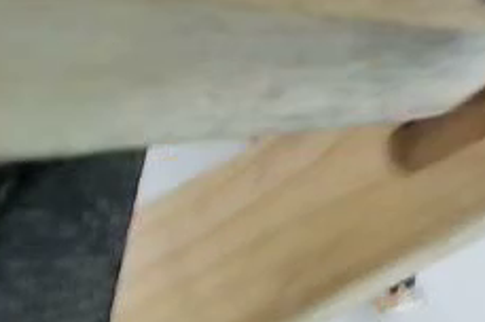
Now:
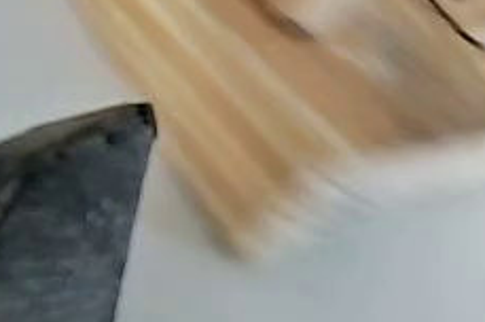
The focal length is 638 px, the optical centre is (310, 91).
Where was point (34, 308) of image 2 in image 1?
on the gripper
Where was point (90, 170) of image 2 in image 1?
on the gripper
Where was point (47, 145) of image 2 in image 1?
on the gripper
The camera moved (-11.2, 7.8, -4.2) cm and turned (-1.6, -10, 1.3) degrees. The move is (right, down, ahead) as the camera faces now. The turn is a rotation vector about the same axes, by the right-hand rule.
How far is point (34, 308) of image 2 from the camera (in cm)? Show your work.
In image 1: it moves with the camera, so can't triangulate
Depth ≈ 6.5 cm
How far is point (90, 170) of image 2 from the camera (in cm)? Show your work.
In image 1: it moves with the camera, so can't triangulate
Depth ≈ 7.9 cm
